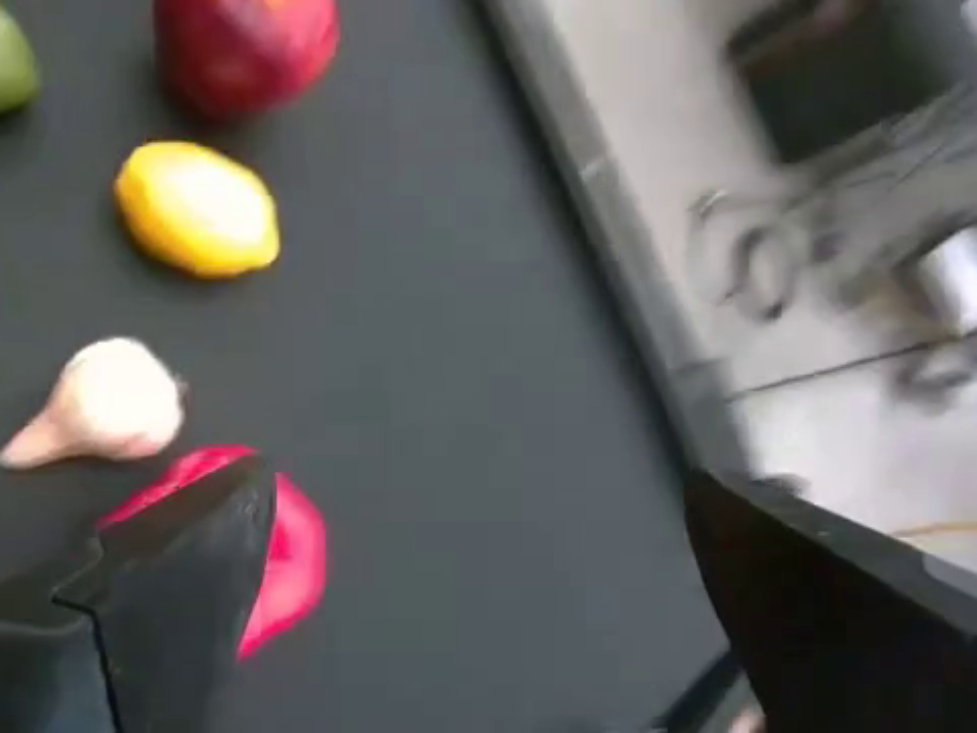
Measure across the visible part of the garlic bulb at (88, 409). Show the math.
Actual size ≈ 4.1 cm
Edges: (83, 349), (92, 454)
Size in pixels = √((92 − 83)² + (454 − 349)²) = 105 px
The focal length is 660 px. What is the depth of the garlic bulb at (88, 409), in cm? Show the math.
Distance from the camera = focal length × actual size ÷ size in pixels = 660 × 4.1 ÷ 105 = 25.8 cm
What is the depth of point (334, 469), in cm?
32.8
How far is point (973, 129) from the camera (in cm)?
203.8
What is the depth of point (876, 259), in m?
2.50
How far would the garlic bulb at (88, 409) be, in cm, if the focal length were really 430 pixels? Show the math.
Distance from the camera = focal length × actual size ÷ size in pixels = 430 × 4.1 ÷ 105 = 16.8 cm
